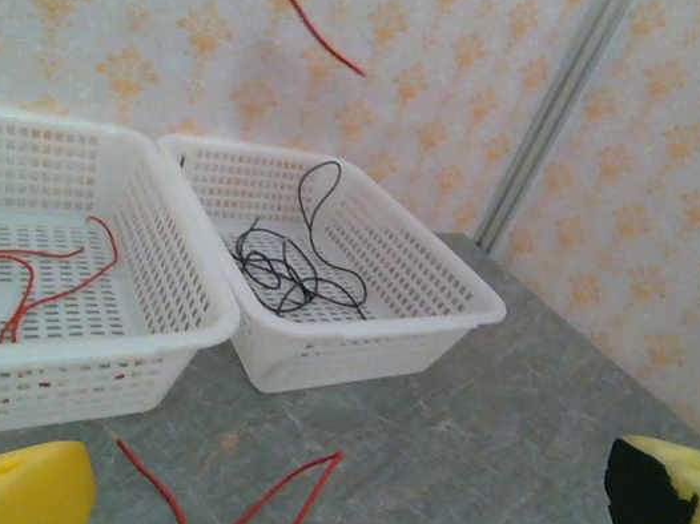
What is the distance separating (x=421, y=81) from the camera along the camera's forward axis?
0.72m

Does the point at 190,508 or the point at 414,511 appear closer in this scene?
the point at 190,508

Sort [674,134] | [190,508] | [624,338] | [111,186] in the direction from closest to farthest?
[190,508] < [111,186] < [674,134] < [624,338]

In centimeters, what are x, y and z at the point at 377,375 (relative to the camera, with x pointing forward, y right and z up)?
(49.2, 2.6, -10.7)

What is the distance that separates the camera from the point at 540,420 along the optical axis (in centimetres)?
54.2

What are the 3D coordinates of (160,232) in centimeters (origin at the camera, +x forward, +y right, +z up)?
(45.8, -16.7, 2.6)

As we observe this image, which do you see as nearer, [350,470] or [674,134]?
[350,470]

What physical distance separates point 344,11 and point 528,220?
481 mm

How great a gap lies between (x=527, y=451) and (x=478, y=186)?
508 millimetres

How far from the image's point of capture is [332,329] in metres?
0.37

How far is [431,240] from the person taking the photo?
0.57m

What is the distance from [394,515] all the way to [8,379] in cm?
27.1

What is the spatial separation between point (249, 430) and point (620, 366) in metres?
0.60

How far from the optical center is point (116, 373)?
312 mm

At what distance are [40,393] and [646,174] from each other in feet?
2.54

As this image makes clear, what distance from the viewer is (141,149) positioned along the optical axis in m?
0.53

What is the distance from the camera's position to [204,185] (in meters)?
0.62

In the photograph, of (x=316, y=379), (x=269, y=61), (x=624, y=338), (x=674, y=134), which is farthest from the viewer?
(x=624, y=338)

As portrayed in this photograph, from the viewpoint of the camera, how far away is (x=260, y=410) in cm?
42.2

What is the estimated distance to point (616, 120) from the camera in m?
0.78

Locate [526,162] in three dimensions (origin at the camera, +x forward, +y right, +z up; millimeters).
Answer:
(879, 293, 165)

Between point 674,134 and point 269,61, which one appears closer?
point 269,61

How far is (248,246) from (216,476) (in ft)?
1.04
